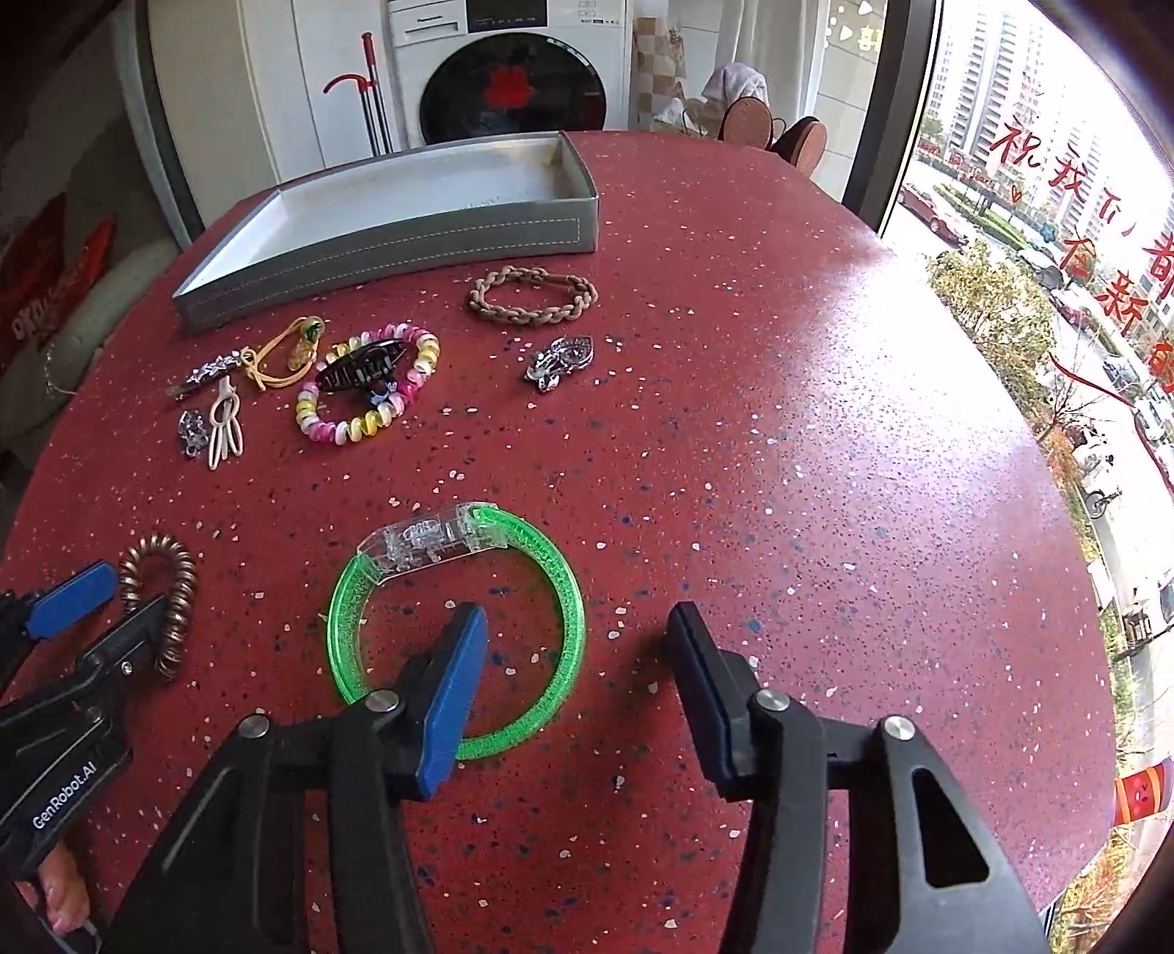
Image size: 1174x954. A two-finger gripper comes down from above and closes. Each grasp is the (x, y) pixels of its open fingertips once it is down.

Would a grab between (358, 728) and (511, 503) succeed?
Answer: Yes

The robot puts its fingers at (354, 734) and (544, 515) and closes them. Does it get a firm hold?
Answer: Yes

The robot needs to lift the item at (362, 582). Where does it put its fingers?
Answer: [[340, 719], [561, 529]]

